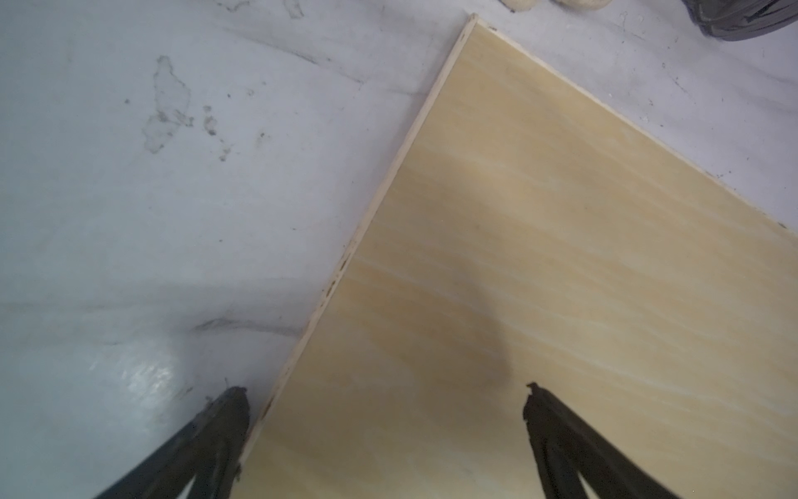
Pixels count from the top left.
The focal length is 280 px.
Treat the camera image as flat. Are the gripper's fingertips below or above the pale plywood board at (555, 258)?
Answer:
Below
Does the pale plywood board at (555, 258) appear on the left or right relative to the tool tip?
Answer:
Right
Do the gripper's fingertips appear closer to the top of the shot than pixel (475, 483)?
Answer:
Yes
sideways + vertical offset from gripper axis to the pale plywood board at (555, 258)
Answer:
7.4 cm right / 2.5 cm up
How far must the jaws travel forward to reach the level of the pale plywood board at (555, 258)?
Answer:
5.0 cm
